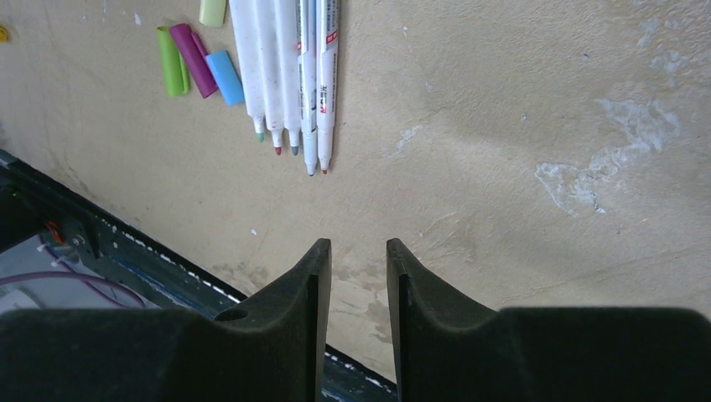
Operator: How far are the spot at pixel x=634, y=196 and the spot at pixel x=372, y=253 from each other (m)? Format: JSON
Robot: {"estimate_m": 0.150}
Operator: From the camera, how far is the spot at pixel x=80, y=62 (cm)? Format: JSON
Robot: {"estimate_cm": 27.3}
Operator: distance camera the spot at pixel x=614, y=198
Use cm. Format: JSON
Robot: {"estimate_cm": 16.3}
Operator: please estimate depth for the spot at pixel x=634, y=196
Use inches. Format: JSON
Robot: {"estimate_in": 6.3}
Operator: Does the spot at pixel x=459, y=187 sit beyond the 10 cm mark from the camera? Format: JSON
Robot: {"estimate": true}
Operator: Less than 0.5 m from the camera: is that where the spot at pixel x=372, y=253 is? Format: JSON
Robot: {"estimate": true}
